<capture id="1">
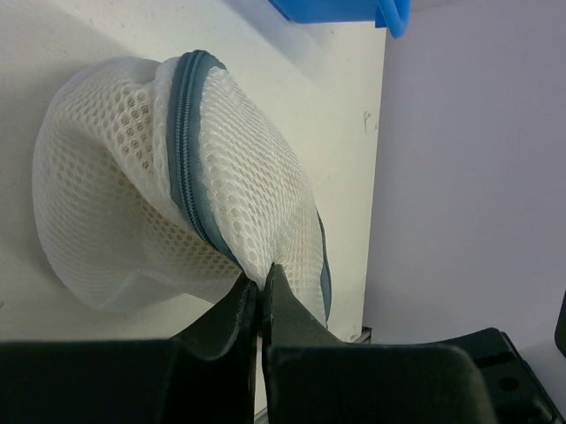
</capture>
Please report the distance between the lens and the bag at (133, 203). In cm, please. 15.0 centimeters.
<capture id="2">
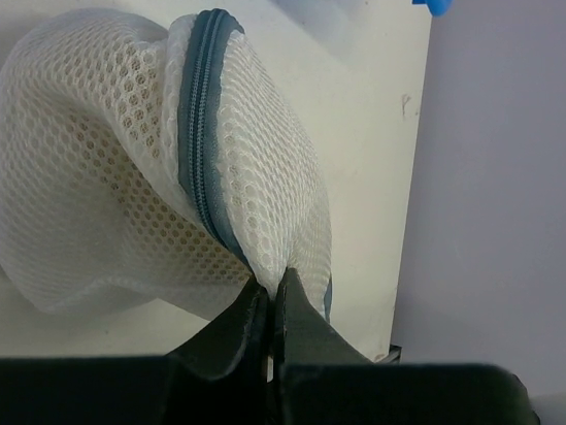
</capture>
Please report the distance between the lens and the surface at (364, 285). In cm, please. I'd estimate 58.8 centimeters.
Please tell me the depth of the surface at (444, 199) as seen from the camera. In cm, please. The depth is 74.0 centimeters.
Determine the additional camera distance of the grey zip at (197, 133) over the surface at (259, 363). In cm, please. About 4.2 centimeters further away.
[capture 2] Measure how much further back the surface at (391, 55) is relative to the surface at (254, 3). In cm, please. Just about 25.6 centimeters.
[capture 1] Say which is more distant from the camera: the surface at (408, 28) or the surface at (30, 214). The surface at (408, 28), I'd say.
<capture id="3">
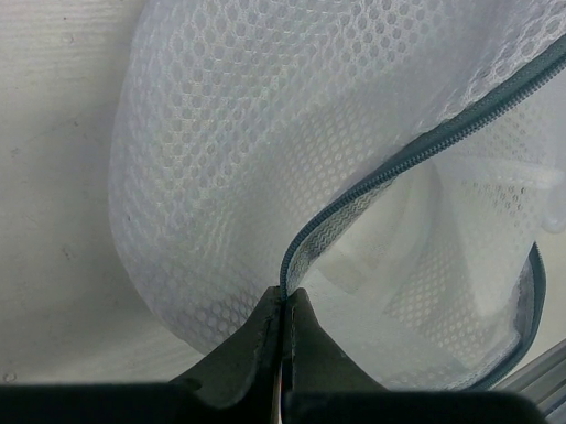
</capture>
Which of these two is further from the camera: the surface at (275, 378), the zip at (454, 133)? I think the zip at (454, 133).
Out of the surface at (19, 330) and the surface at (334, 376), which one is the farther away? The more distant is the surface at (19, 330).
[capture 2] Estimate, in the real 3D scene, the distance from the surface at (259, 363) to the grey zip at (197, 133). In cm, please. It's about 7.1 centimeters.
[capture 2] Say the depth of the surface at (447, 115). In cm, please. The surface at (447, 115) sits about 74.6 centimeters away.
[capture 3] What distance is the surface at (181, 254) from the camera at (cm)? Maybe 15.6 centimeters.
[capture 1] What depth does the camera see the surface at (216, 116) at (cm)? It's about 12.1 centimeters away.
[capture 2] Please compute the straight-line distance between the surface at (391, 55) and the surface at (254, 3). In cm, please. ~32.1 centimeters
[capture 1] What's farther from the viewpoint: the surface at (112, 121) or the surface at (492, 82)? The surface at (492, 82) is further.
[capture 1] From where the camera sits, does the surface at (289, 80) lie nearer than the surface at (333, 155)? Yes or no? yes
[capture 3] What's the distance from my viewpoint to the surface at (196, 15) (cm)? 14.8 centimeters.
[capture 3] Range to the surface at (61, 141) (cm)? I'd say 14.2 centimeters.
